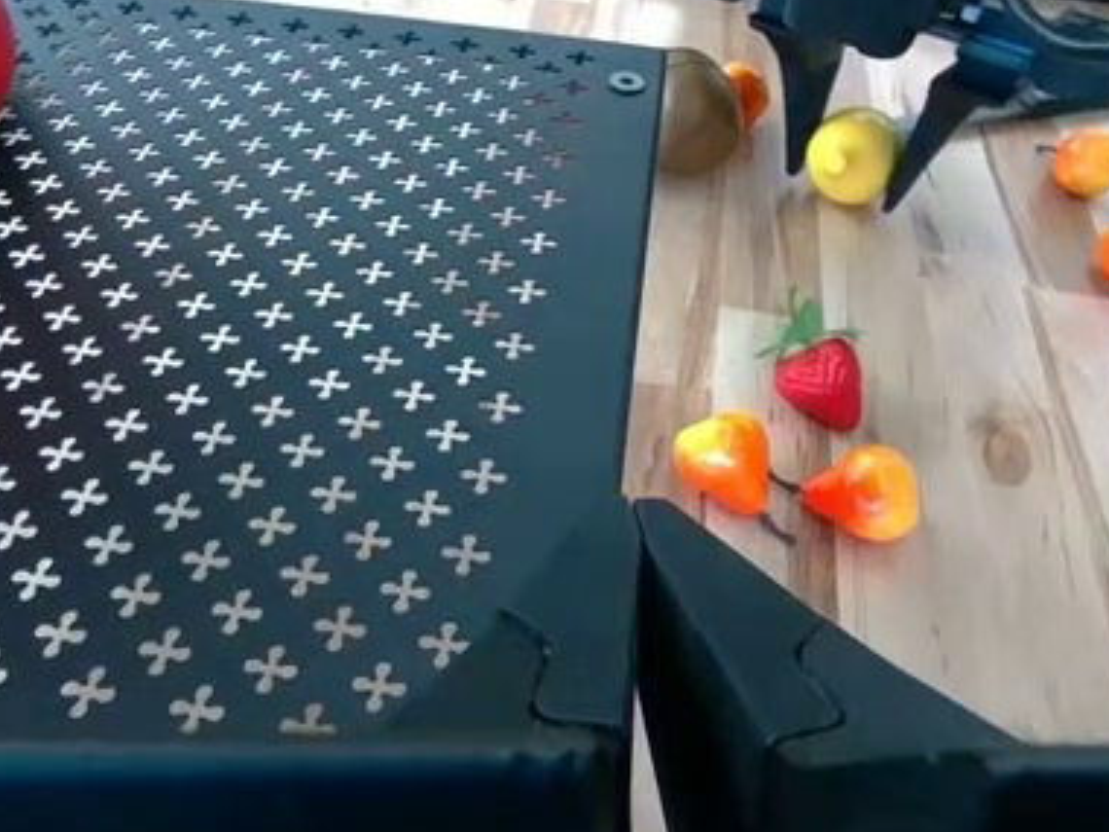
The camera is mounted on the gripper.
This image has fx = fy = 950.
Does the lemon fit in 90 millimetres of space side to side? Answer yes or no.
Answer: yes
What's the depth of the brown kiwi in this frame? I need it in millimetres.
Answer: 442 millimetres
